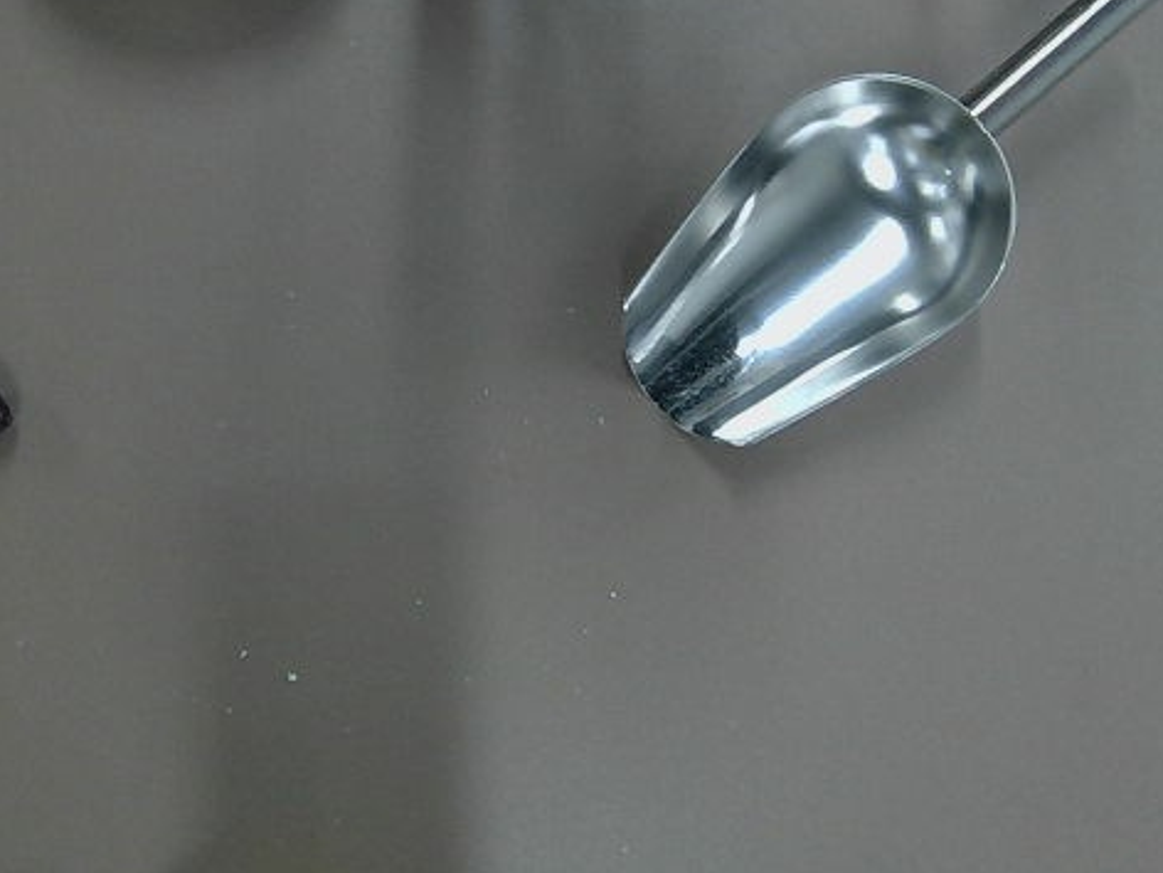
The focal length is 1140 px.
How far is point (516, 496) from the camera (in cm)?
41.8
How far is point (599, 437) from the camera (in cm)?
42.2
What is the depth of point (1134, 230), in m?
0.437
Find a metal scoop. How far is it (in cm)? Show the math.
Location: (851, 237)
Edge pixels: (846, 79), (997, 280)
Apparent span = √((997 - 846)² + (280 - 79)²) = 251 px
Actual span ≈ 8.8 cm
Distance = focal length · actual span / apparent span = 1140 · 8.8 / 251 = 40.0 cm
